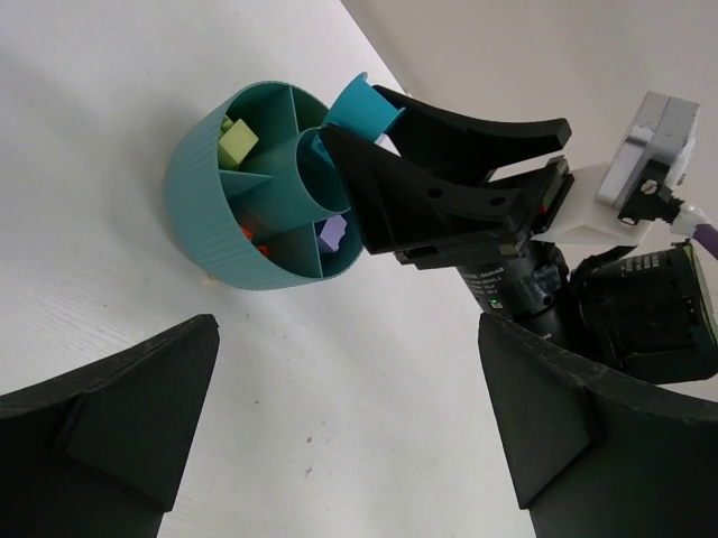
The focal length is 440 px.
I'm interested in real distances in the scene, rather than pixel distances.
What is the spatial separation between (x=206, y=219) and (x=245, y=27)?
245mm

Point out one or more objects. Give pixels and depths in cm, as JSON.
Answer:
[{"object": "yellow-green lego", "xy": [237, 144], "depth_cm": 29.9}]

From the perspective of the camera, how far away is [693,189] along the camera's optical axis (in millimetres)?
657

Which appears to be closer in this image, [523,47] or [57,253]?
[57,253]

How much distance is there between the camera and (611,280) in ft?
0.795

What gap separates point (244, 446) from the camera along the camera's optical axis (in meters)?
0.357

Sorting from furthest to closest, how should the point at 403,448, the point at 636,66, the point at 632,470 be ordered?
the point at 636,66 → the point at 403,448 → the point at 632,470

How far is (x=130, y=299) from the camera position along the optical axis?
30.7 centimetres

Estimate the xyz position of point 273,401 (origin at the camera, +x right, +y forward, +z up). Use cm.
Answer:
(-7.8, 38.4, -11.1)

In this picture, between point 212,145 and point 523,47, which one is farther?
point 523,47

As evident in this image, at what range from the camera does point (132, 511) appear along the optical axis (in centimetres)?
9.7

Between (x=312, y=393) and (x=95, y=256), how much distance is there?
22.1cm

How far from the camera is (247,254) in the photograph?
28.9 cm

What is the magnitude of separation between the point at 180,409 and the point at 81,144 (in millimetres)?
260

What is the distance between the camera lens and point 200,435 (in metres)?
0.331

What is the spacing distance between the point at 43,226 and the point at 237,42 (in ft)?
0.820

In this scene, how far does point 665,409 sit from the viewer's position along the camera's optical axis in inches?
2.55

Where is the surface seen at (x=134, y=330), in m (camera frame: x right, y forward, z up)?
(-0.160, 0.306, -0.038)
